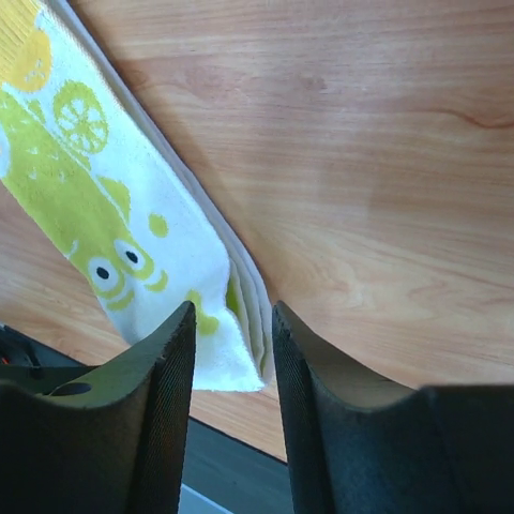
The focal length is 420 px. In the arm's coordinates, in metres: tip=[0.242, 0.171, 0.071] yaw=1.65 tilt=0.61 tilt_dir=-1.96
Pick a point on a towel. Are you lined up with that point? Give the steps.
Towel: at (60, 129)
Going straight down, the gripper lands at: (302, 239)
Gap right in the picture ≈ -0.135 m
Gap up in the picture ≈ 0.033 m
Picture right, in the arm's axes = (cos(yaw), sin(yaw)) = (cos(1.65), sin(1.65)) = (-0.079, 0.997)
Picture up, in the arm's axes = (-sin(yaw), cos(yaw)) = (-0.997, -0.079)
Move = gap right * picture right + gap up * picture up = -0.135 * (-0.079, 0.997) + 0.033 * (-0.997, -0.079) = (-0.022, -0.137) m
Target = tip + move = (0.242, 0.171) + (-0.022, -0.137) = (0.220, 0.034) m
Distance to move = sqrt((-0.022)^2 + (-0.137)^2) = 0.139 m
Lined up (within 0.02 m)? 0.139 >= 0.02, so no
